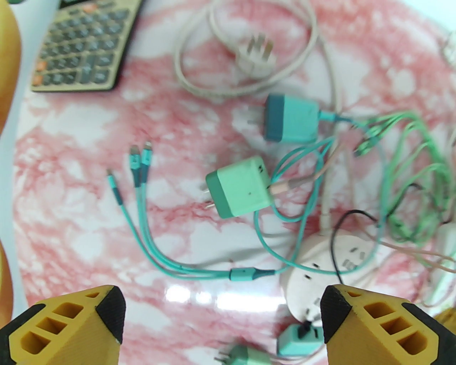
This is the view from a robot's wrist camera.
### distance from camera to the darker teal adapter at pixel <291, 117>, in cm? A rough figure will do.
Roughly 19 cm from the viewpoint.

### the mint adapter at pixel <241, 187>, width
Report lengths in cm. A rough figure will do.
My estimate is 5 cm.

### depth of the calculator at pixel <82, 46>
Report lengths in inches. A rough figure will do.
Maybe 8 in.

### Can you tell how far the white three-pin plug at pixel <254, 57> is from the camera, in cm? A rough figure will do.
Its depth is about 19 cm.

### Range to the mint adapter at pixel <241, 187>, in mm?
191 mm from the camera.

